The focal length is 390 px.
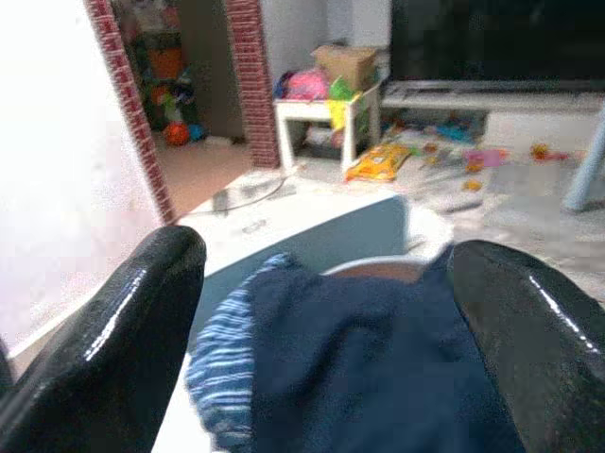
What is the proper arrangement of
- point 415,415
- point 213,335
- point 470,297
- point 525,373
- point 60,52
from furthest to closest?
point 60,52 > point 213,335 > point 415,415 > point 470,297 > point 525,373

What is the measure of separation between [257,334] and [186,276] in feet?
0.762

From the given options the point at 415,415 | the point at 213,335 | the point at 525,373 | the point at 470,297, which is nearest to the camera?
the point at 525,373

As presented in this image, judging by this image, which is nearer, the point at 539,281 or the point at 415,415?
the point at 539,281

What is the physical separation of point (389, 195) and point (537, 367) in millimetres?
475

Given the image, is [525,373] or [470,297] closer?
[525,373]

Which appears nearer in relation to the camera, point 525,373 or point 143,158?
point 525,373

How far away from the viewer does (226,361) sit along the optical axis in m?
0.325

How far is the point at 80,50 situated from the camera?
3.716 feet

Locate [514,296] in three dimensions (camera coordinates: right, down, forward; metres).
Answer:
(0.040, 0.014, 0.074)

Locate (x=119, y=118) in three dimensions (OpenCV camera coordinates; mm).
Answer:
(-606, -354, 1267)

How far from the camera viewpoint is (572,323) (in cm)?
6.0

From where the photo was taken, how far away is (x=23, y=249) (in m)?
1.060

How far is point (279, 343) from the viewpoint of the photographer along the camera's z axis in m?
0.298

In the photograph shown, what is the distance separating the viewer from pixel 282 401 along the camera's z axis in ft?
0.881

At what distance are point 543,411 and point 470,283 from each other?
0.034m

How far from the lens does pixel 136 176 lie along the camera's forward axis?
4.443 feet

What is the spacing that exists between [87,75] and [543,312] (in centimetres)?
137.6

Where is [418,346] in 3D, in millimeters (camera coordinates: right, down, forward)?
(82, 87, 276)

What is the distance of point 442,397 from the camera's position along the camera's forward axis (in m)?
0.240

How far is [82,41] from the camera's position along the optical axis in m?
1.135

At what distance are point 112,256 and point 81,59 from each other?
620 mm

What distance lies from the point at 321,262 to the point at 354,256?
0.178 ft
